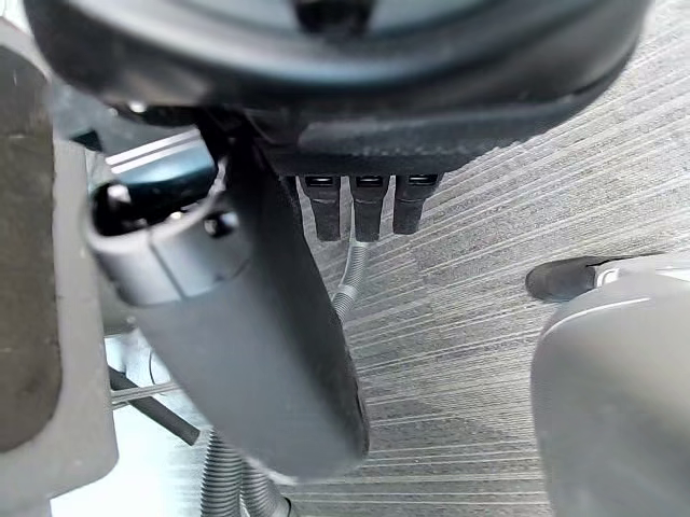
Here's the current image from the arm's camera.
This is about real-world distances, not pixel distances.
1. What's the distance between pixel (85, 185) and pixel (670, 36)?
My estimate is 79.4 cm.
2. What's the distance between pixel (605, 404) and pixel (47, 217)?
My estimate is 35.3 cm.
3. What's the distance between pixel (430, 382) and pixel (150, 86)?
My estimate is 71.7 cm.
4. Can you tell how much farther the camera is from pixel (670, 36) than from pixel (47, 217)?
Around 27.5 cm, I think.
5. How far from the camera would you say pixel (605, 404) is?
17.4 cm or so.
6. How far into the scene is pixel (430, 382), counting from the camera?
67.6 cm.
